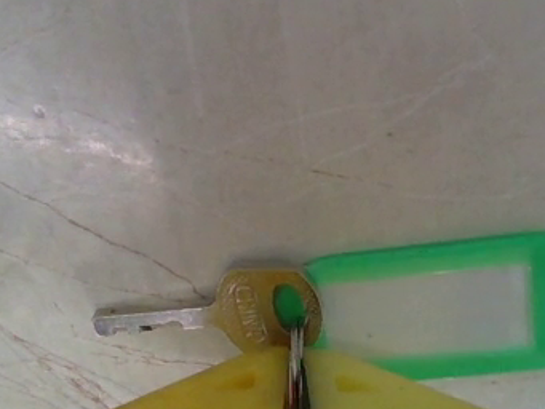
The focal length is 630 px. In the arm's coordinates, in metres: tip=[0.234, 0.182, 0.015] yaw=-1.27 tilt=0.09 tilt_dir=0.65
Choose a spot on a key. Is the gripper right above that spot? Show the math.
Key: at (238, 315)
Going straight down, the gripper lands at: (297, 355)
Error right in the image: about -0.009 m
Error up in the image: about 0.008 m
Image right, in the arm's axes = (cos(yaw), sin(yaw)) = (cos(-1.27), sin(-1.27)) = (0.296, -0.955)
Image up, in the arm's axes = (-sin(yaw), cos(yaw)) = (0.955, 0.296)
Move = error right * image right + error up * image up = -0.009 * (0.296, -0.955) + 0.008 * (0.955, 0.296) = (0.005, 0.011) m
New position = tip + move = (0.234, 0.182) + (0.005, 0.011) = (0.239, 0.193) m
Length of the move = sqrt(0.005^2 + 0.011^2) = 0.012 m
Lined up (within 0.02 m)? 0.012 < 0.02, so yes
